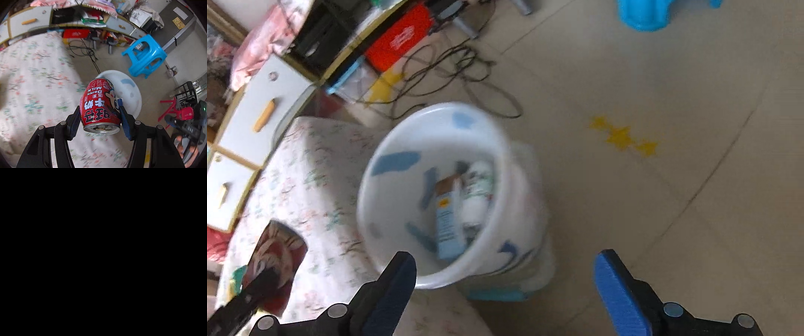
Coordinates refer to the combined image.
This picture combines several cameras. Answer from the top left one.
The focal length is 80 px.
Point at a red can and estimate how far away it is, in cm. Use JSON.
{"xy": [100, 107], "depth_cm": 9.0}
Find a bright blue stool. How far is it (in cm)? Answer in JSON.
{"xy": [145, 57], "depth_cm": 70.0}
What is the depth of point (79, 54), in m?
0.67
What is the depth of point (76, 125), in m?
0.08
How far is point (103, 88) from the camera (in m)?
0.11
